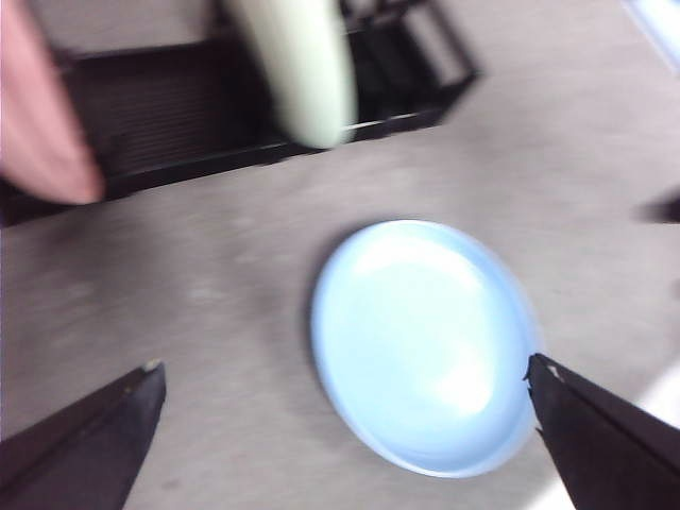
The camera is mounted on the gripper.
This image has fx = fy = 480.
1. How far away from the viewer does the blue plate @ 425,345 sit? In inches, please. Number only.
15.9
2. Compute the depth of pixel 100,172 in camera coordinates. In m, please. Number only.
0.332
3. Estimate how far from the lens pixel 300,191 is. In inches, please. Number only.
16.4
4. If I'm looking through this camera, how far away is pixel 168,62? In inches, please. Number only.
15.8
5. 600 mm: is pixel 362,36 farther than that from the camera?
No.
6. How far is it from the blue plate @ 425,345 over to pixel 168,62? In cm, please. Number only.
31.8
